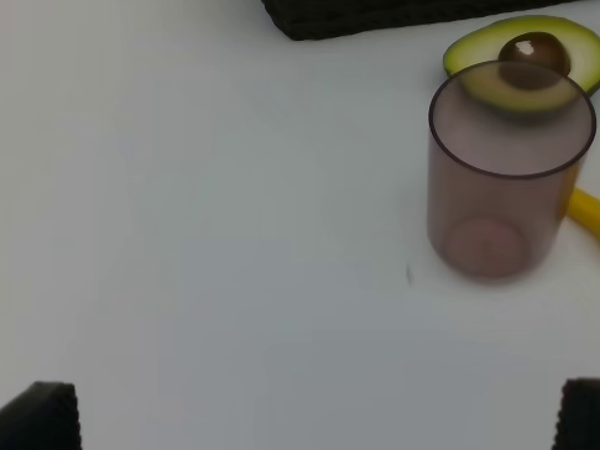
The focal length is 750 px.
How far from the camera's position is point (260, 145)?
0.432m

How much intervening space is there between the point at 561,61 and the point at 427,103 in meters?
0.077

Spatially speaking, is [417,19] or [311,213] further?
[417,19]

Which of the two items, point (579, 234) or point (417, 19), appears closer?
point (579, 234)

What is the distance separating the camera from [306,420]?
1.110 feet

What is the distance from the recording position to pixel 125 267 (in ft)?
1.275

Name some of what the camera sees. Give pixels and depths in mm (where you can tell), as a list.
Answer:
- avocado (559, 46): 414 mm
- cup (509, 172)

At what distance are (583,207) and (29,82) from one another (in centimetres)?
33.3

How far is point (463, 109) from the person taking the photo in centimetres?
33.4

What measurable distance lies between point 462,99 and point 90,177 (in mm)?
212

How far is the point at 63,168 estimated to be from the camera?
42.8 cm

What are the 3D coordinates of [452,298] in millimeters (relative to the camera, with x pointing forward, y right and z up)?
(370, 74, -36)

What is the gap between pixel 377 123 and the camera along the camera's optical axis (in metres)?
0.439

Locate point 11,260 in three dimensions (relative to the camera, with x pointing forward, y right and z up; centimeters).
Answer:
(39.4, -15.0, -1.8)

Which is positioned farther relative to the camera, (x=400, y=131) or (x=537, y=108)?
(x=400, y=131)

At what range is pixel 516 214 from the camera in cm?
31.8

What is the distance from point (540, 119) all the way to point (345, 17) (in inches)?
7.09

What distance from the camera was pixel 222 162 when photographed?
426 mm
